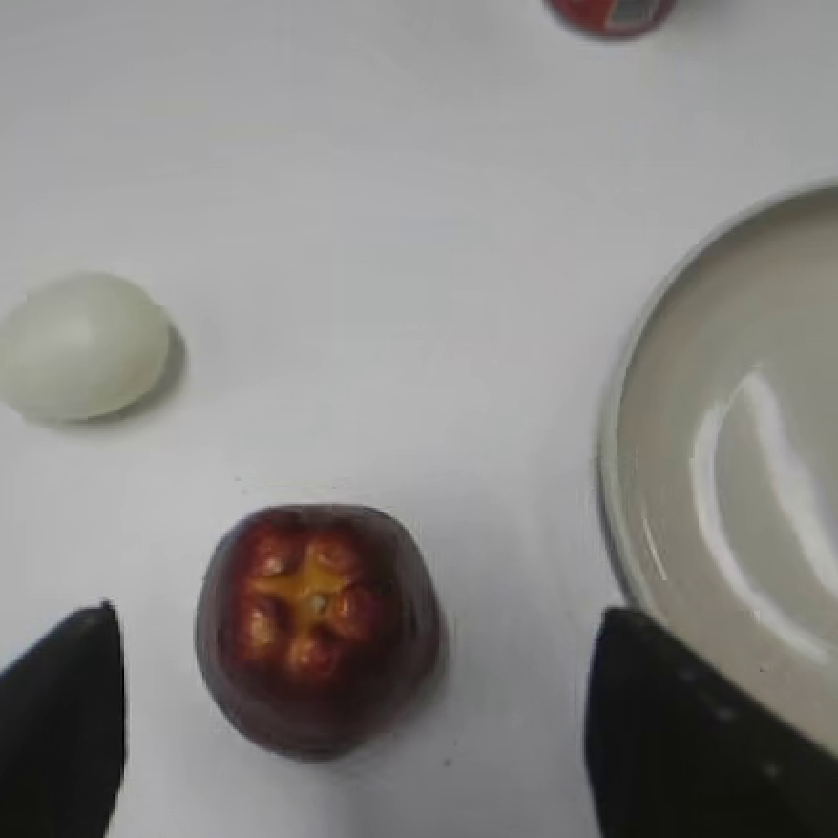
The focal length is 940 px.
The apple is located eleven centimetres from the end effector's fingertips.
